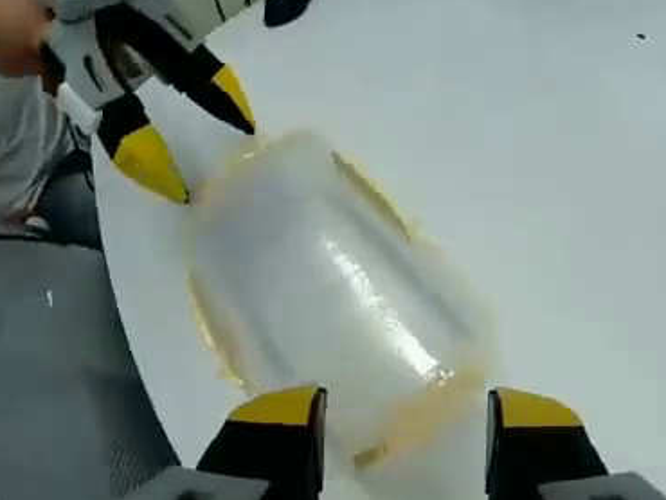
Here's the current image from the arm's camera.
The straight-line distance between the container at x=335, y=286 and the yellow latch at x=371, y=196 is 7.2 centimeters.
From the spot at x=465, y=168 to the spot at x=90, y=125 it is 24.8 centimeters.
The real-world distance between the spot at x=663, y=33 and the spot at x=634, y=463 is approximately 44.9 centimeters.
